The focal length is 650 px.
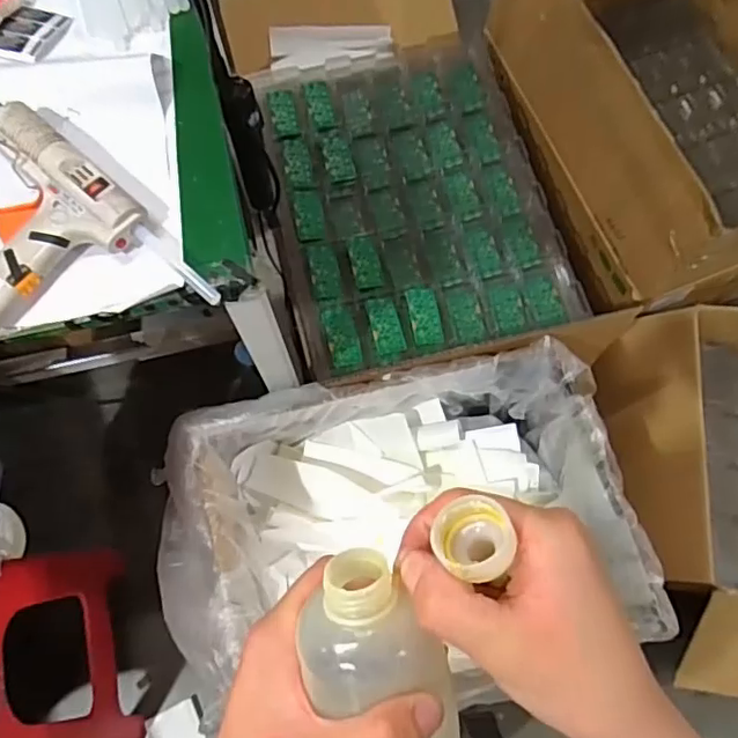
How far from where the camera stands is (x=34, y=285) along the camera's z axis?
541mm

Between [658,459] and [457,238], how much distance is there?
514 millimetres

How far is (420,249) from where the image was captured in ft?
3.647

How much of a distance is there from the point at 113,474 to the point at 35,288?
0.918 metres

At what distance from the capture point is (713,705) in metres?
1.167

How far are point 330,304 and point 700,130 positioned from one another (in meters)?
0.888

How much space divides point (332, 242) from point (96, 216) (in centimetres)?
59.4

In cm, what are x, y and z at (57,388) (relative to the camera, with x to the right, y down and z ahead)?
(-63.5, 3.9, 132.3)

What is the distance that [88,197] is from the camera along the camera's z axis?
553 mm

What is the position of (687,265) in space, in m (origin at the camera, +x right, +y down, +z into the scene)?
(0.510, -0.166, 1.039)

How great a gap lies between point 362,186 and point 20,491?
35.45 inches

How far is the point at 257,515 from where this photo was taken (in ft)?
3.338

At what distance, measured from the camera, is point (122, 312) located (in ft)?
1.811

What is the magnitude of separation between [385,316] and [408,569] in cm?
82.8

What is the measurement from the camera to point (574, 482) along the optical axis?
0.875m

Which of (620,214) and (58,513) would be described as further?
(58,513)

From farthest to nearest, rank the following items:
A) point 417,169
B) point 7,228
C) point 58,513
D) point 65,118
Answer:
point 58,513
point 417,169
point 65,118
point 7,228

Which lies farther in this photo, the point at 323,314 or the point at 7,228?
the point at 323,314

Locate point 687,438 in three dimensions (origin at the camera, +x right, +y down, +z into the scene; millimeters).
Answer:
(535, 118, 1090)

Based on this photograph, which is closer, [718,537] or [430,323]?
[430,323]

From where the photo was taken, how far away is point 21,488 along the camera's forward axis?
1298 mm

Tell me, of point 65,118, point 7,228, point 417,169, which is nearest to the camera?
point 7,228

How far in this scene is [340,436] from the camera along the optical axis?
1.020 meters
